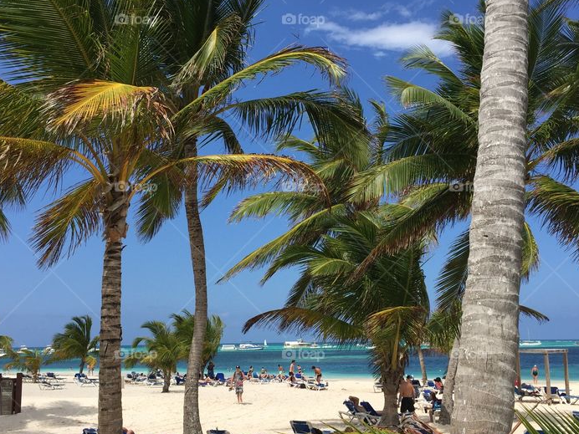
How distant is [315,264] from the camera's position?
39.9ft

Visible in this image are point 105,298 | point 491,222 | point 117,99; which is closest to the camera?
point 491,222

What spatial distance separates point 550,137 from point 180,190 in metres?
7.20

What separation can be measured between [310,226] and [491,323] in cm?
1044

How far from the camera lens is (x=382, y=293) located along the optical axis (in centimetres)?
1207

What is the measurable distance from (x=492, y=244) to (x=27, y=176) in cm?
517

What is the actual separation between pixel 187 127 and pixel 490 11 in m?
4.96

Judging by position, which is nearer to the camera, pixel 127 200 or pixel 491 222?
pixel 491 222

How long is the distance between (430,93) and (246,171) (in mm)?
5545

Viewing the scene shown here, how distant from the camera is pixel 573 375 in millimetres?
56386

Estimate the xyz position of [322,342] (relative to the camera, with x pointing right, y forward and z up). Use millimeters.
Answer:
(759, 12265, -2882)

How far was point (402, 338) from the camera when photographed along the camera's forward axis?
11.7m

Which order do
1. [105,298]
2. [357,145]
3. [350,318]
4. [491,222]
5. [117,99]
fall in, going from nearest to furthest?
[491,222]
[117,99]
[105,298]
[357,145]
[350,318]

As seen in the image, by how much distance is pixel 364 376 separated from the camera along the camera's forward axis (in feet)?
188

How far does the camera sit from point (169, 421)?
1629cm

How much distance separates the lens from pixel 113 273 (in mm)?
6487

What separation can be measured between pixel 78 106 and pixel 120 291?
254 centimetres

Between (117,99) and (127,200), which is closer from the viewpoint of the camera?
(117,99)

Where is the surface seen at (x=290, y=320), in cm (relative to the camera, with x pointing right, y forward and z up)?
(3, 1179, -229)

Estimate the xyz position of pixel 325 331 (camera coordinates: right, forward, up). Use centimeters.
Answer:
(83, 1213, -260)

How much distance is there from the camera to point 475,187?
3.44 meters

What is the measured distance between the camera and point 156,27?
8078 mm

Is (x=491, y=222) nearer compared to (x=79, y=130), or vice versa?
(x=491, y=222)
